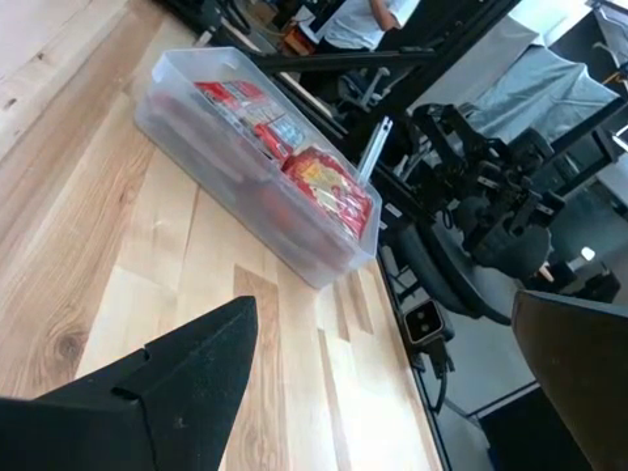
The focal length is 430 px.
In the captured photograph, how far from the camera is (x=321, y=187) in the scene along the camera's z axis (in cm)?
44.2

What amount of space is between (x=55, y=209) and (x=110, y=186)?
56mm

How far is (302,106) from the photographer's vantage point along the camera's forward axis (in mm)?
764

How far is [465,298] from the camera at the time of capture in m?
1.346

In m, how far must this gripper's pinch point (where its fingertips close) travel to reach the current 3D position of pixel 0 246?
0.199

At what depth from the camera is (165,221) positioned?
0.325 m

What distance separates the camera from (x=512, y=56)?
133.87 inches

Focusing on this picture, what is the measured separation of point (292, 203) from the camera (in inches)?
15.28

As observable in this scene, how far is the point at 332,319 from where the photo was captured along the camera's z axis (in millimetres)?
409

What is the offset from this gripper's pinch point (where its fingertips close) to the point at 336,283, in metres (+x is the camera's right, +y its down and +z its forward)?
(0.008, 0.032, 0.358)

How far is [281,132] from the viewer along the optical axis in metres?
0.472

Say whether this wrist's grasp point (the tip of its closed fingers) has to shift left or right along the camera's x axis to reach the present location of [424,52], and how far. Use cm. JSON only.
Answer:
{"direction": "right", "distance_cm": 16.6}

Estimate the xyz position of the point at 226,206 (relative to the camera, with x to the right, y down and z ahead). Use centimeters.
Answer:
(-8.0, -2.7, 40.2)

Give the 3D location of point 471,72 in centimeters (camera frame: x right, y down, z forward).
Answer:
(131.5, -136.0, 345.0)

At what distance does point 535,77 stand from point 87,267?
3.793 meters

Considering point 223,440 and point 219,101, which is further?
point 219,101

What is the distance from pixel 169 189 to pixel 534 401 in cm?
240.5

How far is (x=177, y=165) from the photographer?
393 mm

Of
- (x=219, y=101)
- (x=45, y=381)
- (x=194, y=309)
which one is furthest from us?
(x=219, y=101)

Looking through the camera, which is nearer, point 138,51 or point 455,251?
point 138,51

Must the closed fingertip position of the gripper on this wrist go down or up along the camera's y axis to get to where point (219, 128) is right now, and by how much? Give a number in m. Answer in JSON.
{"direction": "up", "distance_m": 0.113}

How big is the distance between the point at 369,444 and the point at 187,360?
0.950 ft

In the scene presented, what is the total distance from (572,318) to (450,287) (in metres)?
1.362

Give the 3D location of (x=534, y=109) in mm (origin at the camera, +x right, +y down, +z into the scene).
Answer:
(1786, -1025, 3309)

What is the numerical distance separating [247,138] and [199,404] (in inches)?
13.03

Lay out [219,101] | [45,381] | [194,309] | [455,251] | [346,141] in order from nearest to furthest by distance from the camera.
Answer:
[45,381] → [194,309] → [219,101] → [346,141] → [455,251]

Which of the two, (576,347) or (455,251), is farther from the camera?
(455,251)
